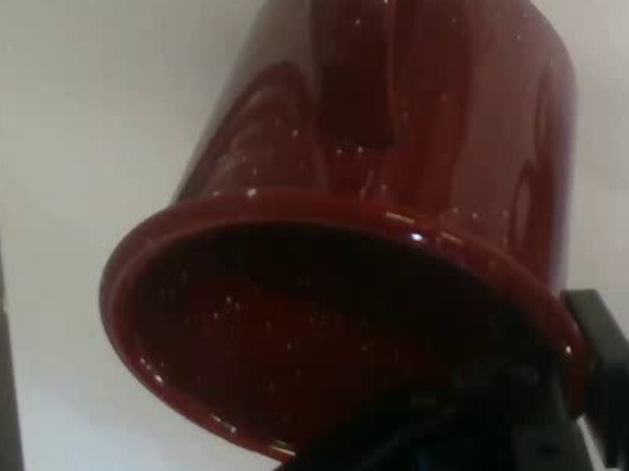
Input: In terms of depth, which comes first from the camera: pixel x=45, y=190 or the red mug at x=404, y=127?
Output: the red mug at x=404, y=127
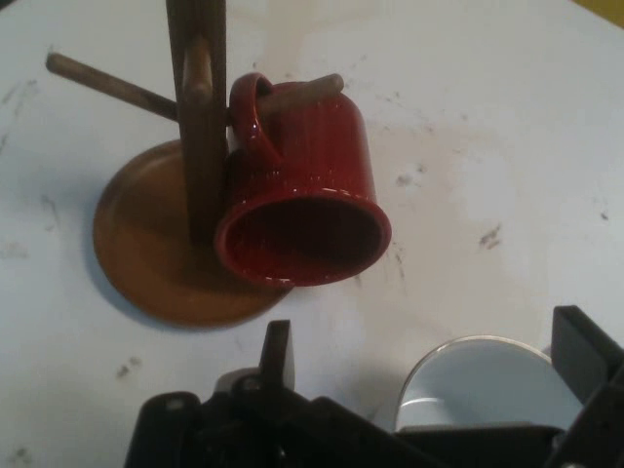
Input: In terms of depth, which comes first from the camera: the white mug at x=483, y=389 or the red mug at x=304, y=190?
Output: the red mug
